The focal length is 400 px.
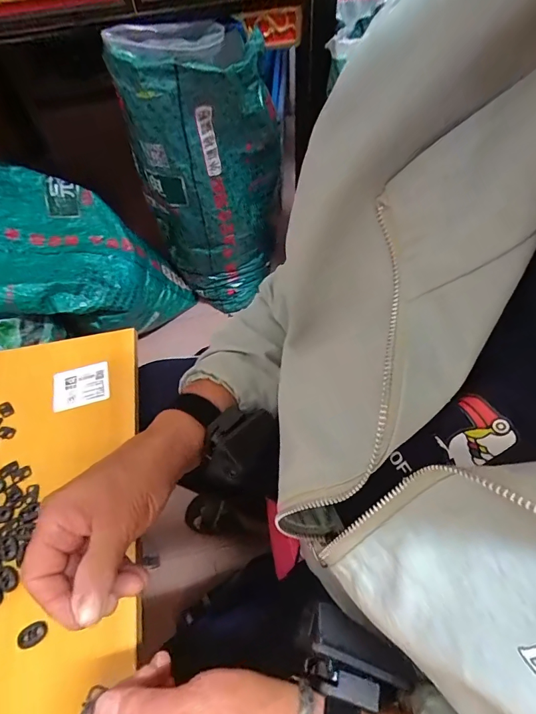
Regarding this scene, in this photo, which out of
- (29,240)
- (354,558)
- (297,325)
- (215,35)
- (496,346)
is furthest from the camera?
(29,240)

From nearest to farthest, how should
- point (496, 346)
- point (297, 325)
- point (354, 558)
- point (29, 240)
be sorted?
point (496, 346) → point (354, 558) → point (297, 325) → point (29, 240)

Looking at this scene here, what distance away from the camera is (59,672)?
30.1 cm

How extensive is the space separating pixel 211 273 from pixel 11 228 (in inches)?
17.77

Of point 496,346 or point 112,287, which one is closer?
point 496,346

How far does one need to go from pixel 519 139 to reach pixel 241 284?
953 millimetres

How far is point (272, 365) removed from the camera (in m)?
0.352

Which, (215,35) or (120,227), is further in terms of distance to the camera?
(120,227)

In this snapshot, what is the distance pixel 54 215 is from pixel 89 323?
0.845 feet

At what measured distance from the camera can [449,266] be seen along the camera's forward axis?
178 millimetres

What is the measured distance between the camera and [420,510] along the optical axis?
7.33 inches

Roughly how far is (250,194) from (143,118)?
277 mm

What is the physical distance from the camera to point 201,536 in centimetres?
78.6

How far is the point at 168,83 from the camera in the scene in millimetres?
601

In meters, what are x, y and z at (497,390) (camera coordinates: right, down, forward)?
(0.098, 0.014, 0.171)

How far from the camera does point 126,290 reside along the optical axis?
89.3cm

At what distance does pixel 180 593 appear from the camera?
2.430ft

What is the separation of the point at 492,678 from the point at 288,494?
0.113m

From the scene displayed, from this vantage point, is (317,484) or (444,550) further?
(317,484)

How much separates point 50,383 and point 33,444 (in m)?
0.069

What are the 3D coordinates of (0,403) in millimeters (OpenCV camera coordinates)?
(-287, 49, 427)

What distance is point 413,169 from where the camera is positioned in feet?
0.609

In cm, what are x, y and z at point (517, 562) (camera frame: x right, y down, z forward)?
(9.9, 8.2, 15.9)
